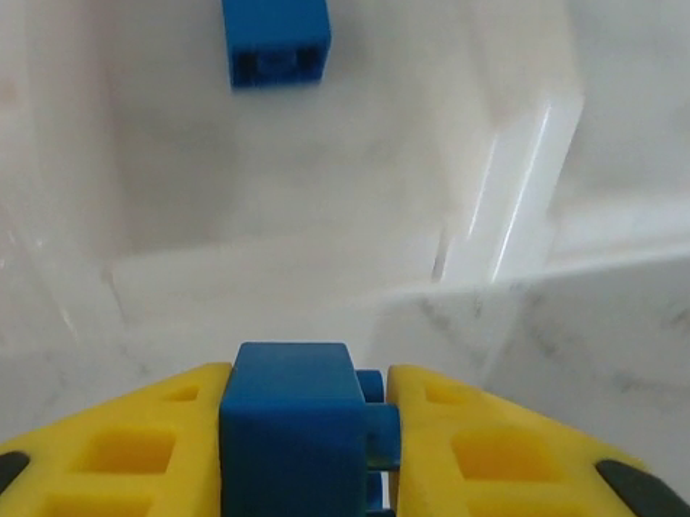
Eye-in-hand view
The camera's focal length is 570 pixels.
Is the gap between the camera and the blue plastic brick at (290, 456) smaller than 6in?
yep
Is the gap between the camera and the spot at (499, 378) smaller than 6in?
nope
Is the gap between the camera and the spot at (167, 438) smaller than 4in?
yep
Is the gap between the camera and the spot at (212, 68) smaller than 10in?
yep
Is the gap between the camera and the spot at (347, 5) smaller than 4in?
nope
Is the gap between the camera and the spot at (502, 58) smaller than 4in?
nope
